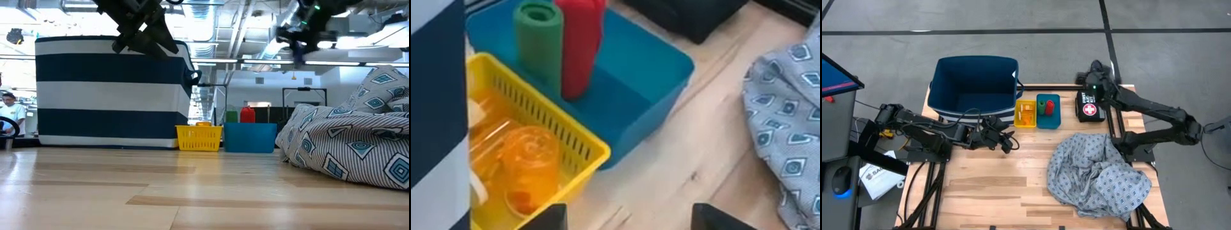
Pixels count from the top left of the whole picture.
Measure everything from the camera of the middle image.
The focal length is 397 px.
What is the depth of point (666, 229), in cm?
32.9
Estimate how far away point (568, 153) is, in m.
0.33
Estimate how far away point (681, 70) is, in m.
0.37
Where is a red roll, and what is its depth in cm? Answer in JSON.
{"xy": [581, 36], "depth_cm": 34.3}
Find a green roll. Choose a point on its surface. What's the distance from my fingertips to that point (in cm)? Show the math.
Where the fingertips would meet: pixel (635, 220), depth ≈ 11.0 cm
Green roll: pixel (536, 36), depth ≈ 30.9 cm
Ahead = object depth - fingertip depth = 30.9 - 11.0 = 19.9 cm
Right of the fingertips ≈ -6.0 cm
Down from the fingertips ≈ -10.9 cm
Total distance = √(ahead² + right² + down²) = √(19.9² + (-6.0)² + (-10.9)²) = 23.5 cm
